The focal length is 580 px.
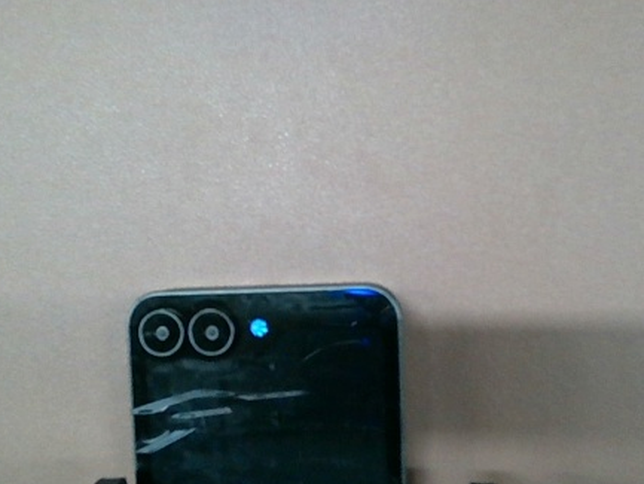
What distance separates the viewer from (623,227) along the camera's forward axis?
0.153 m

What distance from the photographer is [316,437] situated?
14.6 cm

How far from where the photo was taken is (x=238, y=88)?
16.5 cm

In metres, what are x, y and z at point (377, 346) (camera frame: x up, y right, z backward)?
(-0.027, 0.014, -0.146)

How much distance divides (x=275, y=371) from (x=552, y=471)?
0.269 feet

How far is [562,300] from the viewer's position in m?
0.154

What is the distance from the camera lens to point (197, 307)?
0.150 m

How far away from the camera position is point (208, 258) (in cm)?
16.5

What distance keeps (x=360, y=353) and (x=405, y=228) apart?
37 mm

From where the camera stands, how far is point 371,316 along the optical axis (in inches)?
5.76

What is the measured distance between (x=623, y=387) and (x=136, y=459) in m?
0.133

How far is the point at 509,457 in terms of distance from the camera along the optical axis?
0.154 metres

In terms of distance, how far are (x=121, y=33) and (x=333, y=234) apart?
0.273ft

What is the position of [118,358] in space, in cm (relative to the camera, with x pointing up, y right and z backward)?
(-3.4, -5.9, -16.7)

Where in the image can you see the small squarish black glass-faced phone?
(266, 441)
